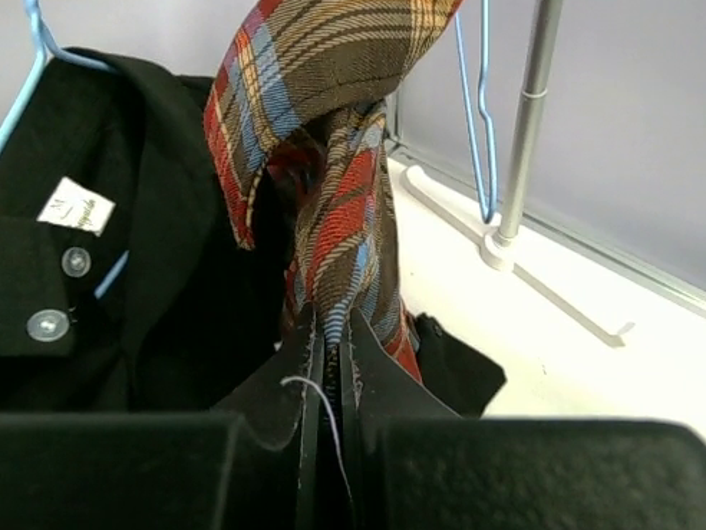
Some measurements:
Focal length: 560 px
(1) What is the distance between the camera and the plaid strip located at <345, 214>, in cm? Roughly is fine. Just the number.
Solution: 13
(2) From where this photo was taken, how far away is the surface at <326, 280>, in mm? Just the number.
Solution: 128
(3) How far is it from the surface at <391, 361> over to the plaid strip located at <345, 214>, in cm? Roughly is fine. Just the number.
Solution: 4
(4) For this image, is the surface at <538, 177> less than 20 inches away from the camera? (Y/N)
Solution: N
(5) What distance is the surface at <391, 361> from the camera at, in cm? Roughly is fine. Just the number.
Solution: 11
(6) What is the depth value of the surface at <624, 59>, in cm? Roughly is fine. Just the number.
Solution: 61
